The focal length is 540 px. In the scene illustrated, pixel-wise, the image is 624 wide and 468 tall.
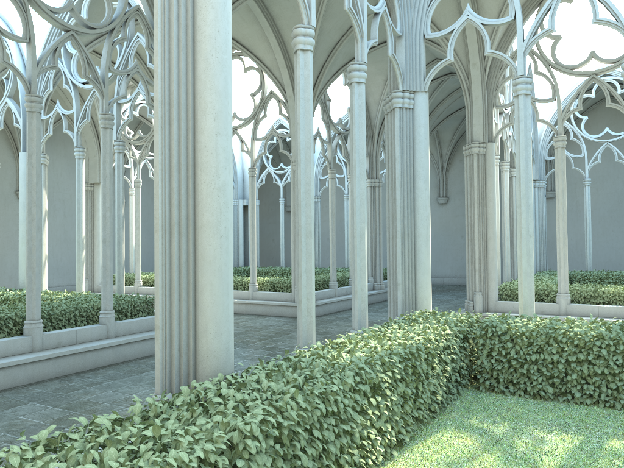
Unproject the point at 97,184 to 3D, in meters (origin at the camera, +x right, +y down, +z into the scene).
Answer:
(-7.32, -1.70, 18.47)

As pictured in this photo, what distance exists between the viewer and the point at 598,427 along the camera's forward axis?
5119 millimetres

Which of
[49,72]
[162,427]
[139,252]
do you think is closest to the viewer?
[162,427]

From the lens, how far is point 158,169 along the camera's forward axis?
3.79 metres

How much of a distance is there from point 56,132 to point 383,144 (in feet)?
43.7

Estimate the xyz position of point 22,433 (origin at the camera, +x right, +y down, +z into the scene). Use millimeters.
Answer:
(-1379, 950, 2573)

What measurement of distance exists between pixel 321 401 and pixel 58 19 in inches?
297

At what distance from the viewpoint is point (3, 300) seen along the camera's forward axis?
1152cm

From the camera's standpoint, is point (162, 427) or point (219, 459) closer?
point (219, 459)

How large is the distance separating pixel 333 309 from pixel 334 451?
11.4m

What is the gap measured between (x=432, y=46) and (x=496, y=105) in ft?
14.4

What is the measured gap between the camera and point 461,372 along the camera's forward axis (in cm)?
683

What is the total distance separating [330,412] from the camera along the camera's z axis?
3.65m

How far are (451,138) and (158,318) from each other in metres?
22.5

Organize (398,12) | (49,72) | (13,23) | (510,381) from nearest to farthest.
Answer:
(510,381) < (398,12) < (49,72) < (13,23)

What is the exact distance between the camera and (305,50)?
5.50m

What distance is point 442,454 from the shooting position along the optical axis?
176 inches

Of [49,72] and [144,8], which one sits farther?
[49,72]

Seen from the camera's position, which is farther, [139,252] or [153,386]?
[139,252]

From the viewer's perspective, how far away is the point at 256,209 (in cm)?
2555

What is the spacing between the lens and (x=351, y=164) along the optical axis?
262 inches

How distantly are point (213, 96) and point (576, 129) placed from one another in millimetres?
17965

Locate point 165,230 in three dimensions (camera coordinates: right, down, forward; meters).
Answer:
(-1.03, -0.03, 3.80)
